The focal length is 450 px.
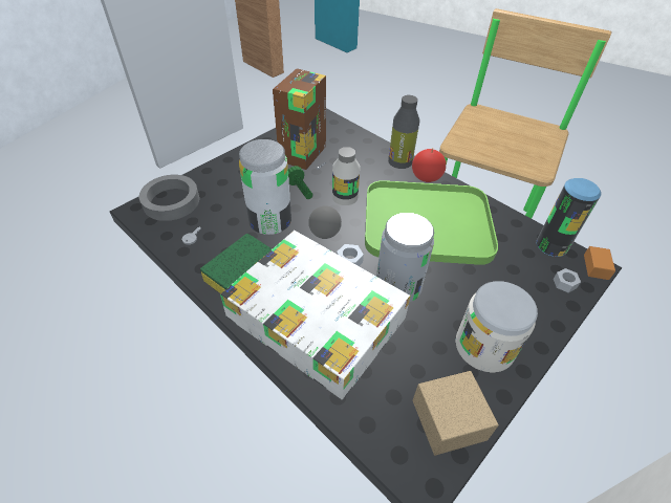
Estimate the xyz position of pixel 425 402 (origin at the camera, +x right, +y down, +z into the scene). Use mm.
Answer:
(108, 183, 546)

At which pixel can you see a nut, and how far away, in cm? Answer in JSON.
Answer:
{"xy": [351, 252], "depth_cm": 75.8}

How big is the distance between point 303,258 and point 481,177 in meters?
1.94

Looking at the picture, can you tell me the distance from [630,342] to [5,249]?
2613 mm

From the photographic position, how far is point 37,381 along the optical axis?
1.57m

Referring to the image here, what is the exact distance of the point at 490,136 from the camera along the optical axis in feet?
6.01

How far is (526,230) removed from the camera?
816 millimetres

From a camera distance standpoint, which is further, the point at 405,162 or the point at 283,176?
the point at 405,162

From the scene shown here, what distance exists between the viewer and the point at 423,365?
63.0 cm

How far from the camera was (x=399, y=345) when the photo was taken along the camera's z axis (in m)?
0.65

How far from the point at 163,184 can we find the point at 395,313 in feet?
1.71

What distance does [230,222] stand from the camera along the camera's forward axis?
2.670ft

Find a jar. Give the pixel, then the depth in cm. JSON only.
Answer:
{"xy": [496, 326], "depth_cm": 55.1}

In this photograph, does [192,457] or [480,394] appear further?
[192,457]

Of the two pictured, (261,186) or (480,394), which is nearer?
(480,394)

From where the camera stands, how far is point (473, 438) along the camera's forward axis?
0.54 metres

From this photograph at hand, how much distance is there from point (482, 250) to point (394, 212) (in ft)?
0.56

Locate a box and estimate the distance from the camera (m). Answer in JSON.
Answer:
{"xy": [454, 412], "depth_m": 0.534}

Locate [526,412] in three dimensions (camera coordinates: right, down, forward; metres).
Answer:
(0.650, 0.546, 1.534)

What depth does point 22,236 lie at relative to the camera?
2.04m
